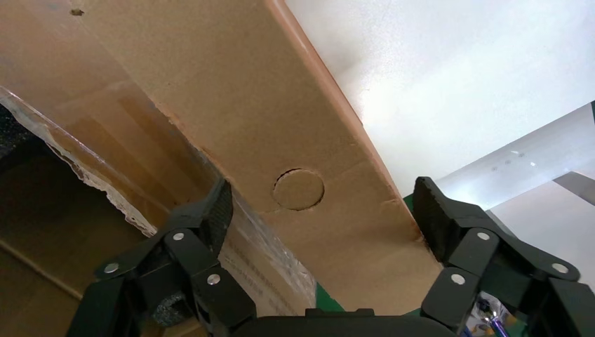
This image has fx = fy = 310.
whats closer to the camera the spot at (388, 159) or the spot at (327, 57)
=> the spot at (327, 57)
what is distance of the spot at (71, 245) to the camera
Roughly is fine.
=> 37 centimetres
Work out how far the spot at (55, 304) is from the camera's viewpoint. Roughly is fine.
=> 34 centimetres
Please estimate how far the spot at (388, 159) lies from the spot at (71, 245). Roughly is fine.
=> 42 centimetres
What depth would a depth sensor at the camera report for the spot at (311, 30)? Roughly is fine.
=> 33 centimetres
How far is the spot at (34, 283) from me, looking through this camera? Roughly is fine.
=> 33 centimetres
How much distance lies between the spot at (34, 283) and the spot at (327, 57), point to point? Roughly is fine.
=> 40 centimetres
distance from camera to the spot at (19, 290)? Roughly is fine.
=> 32 centimetres
